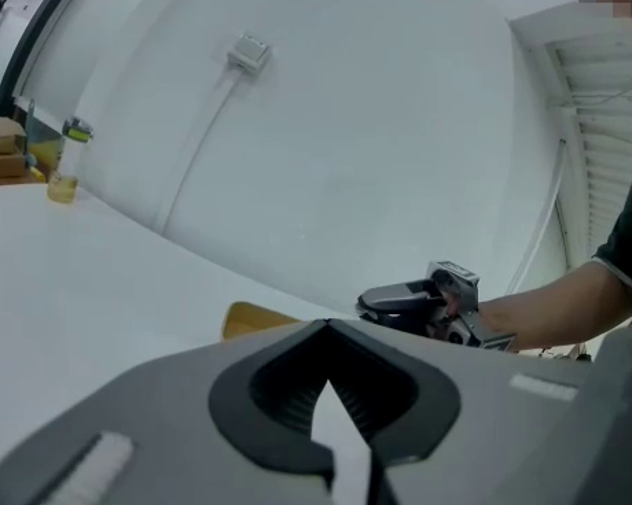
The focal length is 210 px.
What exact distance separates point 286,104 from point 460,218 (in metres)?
0.78

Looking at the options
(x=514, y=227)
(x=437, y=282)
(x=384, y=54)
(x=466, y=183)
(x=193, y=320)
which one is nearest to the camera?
(x=437, y=282)

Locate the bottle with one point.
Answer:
(65, 147)

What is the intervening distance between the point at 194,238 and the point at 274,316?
1.050ft

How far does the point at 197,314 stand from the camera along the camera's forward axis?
366mm

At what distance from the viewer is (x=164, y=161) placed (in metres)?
0.42

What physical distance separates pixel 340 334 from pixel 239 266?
0.53 m

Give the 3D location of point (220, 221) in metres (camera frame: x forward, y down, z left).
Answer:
(0.517, -0.076, 0.251)

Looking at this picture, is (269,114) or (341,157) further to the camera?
(341,157)

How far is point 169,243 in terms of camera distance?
1.478 feet

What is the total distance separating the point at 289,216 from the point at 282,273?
17.3cm

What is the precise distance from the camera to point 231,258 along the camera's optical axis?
0.56 metres

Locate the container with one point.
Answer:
(254, 321)

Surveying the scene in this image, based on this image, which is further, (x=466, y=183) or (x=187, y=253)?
(x=466, y=183)

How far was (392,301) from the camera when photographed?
0.22 meters

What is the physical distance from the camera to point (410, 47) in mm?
427

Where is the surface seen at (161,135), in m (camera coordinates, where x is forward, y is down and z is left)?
(0.394, -0.271, 0.385)

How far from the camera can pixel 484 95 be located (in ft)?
1.81

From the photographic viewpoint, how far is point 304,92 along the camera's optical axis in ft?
1.44
